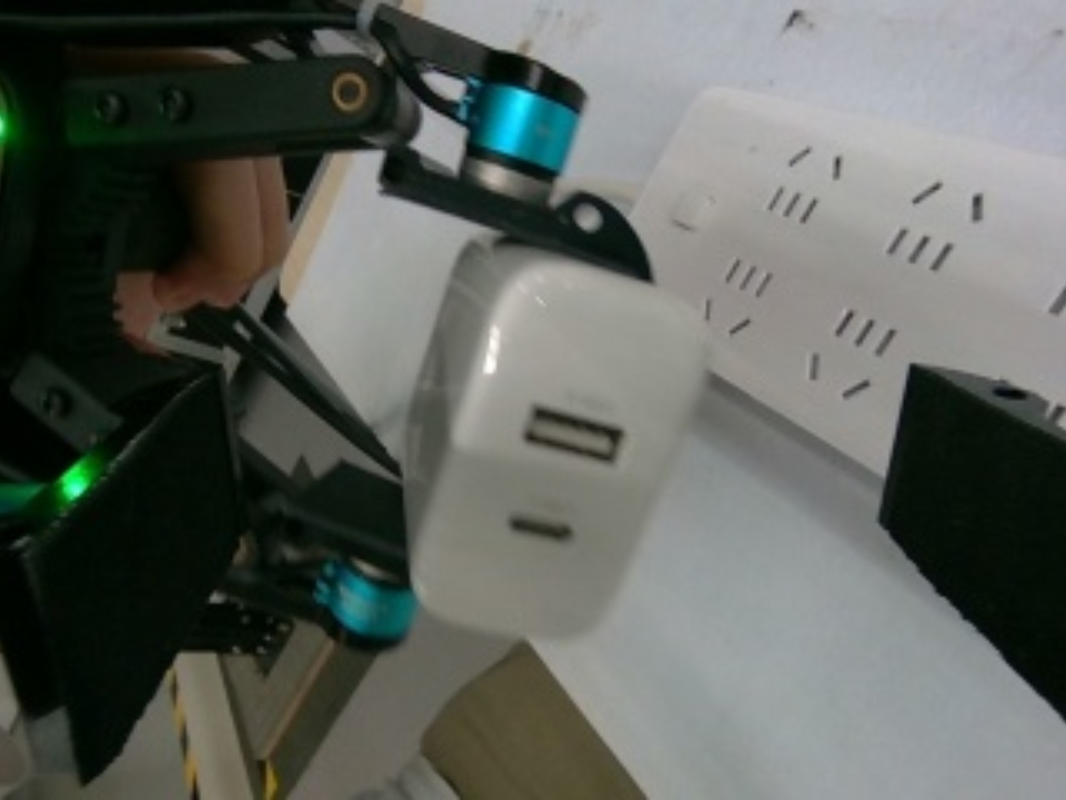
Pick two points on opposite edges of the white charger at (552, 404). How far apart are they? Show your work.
Real size ≈ 4.2 cm
Edge pixels: (482, 627), (596, 268)
Size in the image = √((596 - 482)² + (627 - 268)²) = 377 px
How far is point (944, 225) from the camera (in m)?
0.187
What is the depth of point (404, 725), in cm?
113.3
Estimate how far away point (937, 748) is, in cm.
18.6
